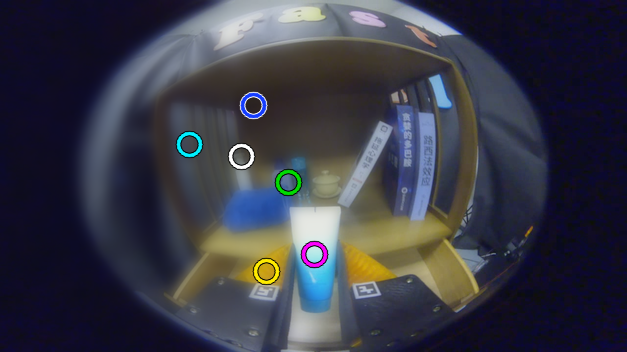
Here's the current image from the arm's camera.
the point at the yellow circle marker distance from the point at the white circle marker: 17.3 inches
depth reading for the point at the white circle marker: 17.3 inches
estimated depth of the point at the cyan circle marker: 18.9 inches
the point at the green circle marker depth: 19.9 inches
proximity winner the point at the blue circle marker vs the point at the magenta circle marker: The point at the magenta circle marker
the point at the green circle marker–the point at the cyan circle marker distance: 18.6 inches
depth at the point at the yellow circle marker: 3.2 inches
